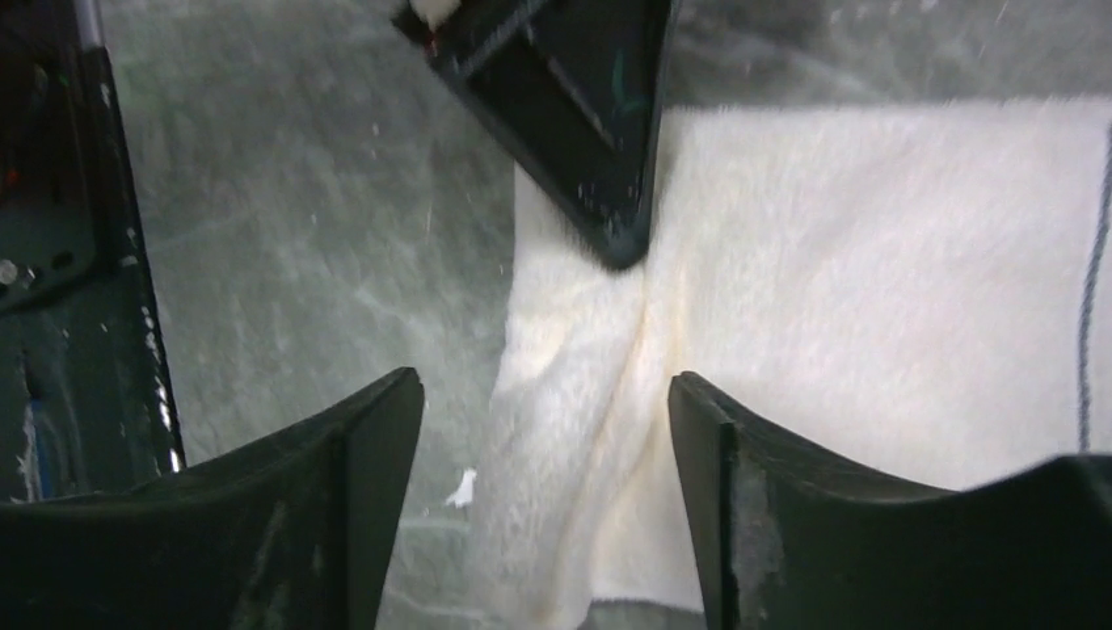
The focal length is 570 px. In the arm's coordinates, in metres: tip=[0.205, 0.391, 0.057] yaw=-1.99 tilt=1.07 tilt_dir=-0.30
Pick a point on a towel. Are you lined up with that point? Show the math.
Towel: pixel (870, 281)
Where the gripper would land if lowered straight down: (562, 388)
Error right in the image ≈ 0.091 m
Error up in the image ≈ 0.031 m
Image right, in the arm's axes = (cos(yaw), sin(yaw)) = (cos(-1.99), sin(-1.99)) = (-0.407, -0.913)
Image up, in the arm's axes = (-sin(yaw), cos(yaw)) = (0.913, -0.407)
Move = error right × image right + error up × image up = 0.091 × (-0.407, -0.913) + 0.031 × (0.913, -0.407) = (-0.009, -0.096) m
New position = tip + move = (0.205, 0.391) + (-0.009, -0.096) = (0.196, 0.295) m
Length of the move = √((-0.009)² + (-0.096)²) = 0.096 m
Lined up (within 0.02 m)? 0.096 ≥ 0.02, so no
